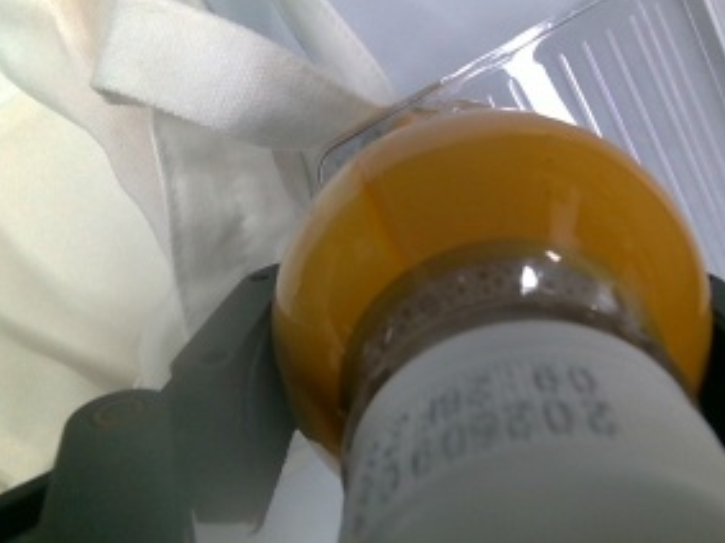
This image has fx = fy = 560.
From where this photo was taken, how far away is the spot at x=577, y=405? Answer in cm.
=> 4.8 centimetres
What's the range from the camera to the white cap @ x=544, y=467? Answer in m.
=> 0.044 metres
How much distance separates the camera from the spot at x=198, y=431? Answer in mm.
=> 74 millimetres
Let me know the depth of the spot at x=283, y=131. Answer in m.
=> 0.139 metres
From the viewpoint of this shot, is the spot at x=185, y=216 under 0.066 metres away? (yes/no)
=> No
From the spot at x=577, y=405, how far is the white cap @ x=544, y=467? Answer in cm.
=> 0.7 centimetres
